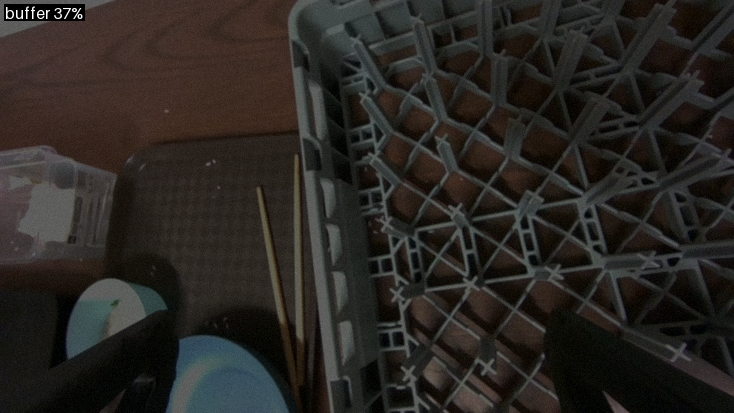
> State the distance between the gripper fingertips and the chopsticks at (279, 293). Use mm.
about 316 millimeters
